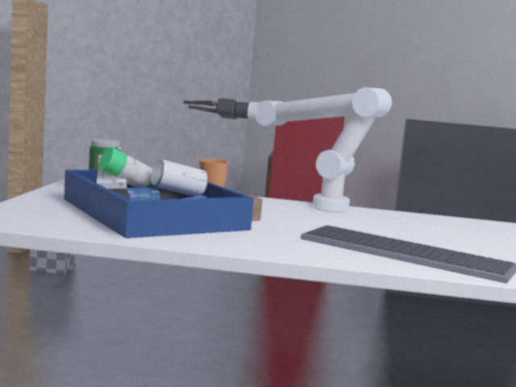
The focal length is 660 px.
Relative to the keyboard near (414, 253), how far back does the bottle near (126, 168) sit (feet)? Leave out the unit.
0.7

Relative to the can near (179, 178), how far back does the spot at (84, 323) sit (feet)? Leave out the unit.
3.8

Relative to the spot at (231, 258), how far back does the spot at (238, 197) sit (feet)? Leave out the unit.
0.8

Relative to the spot at (349, 234), how far back does the spot at (81, 310) sit (feet)? Leave out the unit.
4.5

Could you tell me how far apart the can near (179, 178) and the bottle near (126, 168) really are (feet)? Leave out the unit.
0.4

